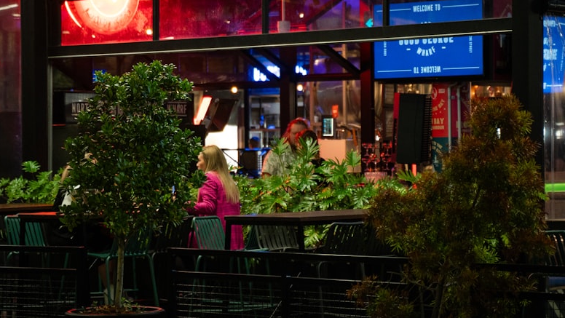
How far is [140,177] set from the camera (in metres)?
7.59

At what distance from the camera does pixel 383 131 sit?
17812mm

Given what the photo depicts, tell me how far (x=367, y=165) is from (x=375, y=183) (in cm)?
255

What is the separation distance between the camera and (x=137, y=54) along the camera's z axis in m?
14.4

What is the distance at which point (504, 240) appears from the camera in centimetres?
635

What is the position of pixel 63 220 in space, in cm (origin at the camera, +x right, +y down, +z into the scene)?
(-162, 46, 783)

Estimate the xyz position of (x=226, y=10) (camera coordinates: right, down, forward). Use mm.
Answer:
(-740, -1974, 13982)

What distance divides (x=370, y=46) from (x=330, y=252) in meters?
8.83

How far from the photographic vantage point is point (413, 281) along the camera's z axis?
639 cm

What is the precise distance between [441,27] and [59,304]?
609 centimetres

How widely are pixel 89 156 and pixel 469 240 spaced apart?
302 cm

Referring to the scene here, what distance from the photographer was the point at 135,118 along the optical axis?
7731 mm

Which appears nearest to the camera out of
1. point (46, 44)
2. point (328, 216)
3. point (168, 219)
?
point (168, 219)

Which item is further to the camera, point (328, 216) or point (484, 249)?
point (328, 216)

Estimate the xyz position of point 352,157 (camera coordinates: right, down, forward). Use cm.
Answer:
(79, -2, 1200)

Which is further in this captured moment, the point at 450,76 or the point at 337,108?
the point at 337,108

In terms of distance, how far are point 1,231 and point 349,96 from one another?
767 centimetres

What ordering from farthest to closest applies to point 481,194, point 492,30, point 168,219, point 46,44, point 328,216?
point 46,44
point 492,30
point 328,216
point 168,219
point 481,194

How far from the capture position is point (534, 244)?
6.22 m

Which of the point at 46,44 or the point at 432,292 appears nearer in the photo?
the point at 432,292

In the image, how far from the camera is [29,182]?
1420 centimetres

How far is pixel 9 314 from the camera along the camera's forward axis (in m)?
8.62

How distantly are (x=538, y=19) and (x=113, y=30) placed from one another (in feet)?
20.1
